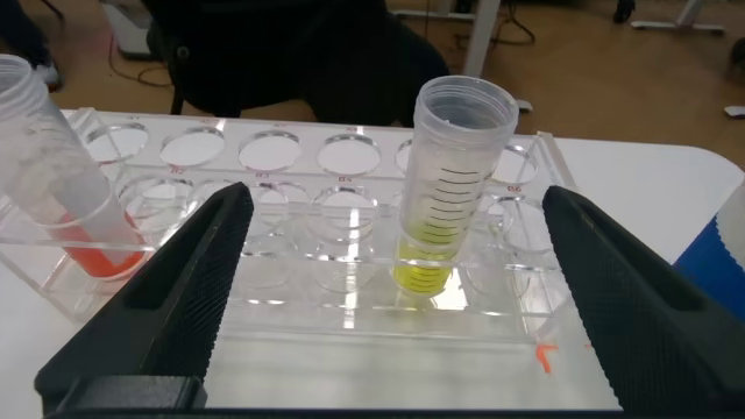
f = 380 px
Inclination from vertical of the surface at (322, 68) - 2 degrees
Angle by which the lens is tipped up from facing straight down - 42 degrees
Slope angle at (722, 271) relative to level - 79 degrees
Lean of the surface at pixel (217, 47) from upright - 10 degrees
